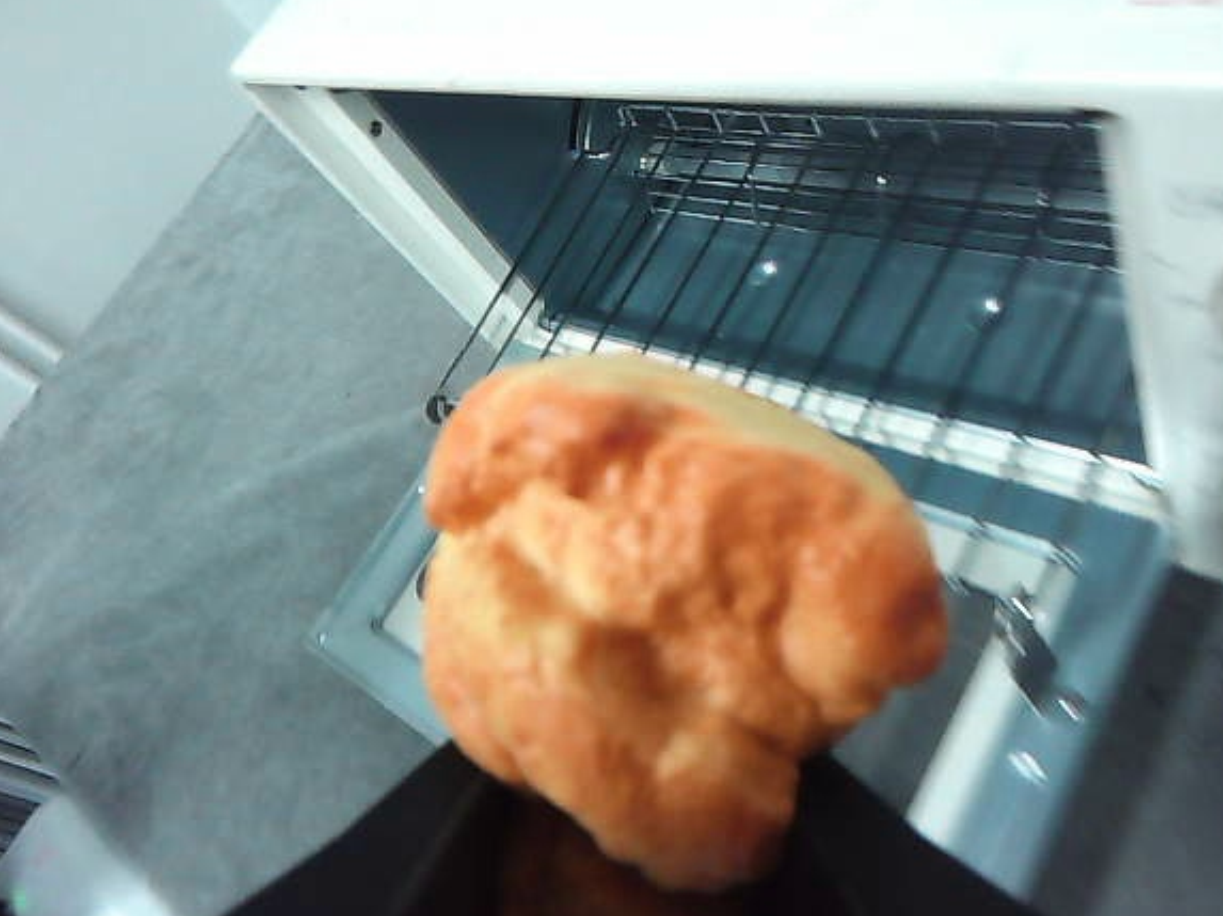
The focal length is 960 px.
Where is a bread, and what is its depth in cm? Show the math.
Pixel: (671, 613)
Edges: (436, 447), (843, 730)
Apparent size = sqrt((843 - 436)^2 + (730 - 447)^2) = 496 px
Real size ≈ 4.5 cm
Depth = focal length * real size / apparent size = 960 * 4.5 / 496 = 8.7 cm
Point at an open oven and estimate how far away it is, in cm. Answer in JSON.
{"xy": [777, 35], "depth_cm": 19.4}
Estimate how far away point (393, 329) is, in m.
0.569
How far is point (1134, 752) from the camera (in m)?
0.285
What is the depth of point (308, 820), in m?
0.419
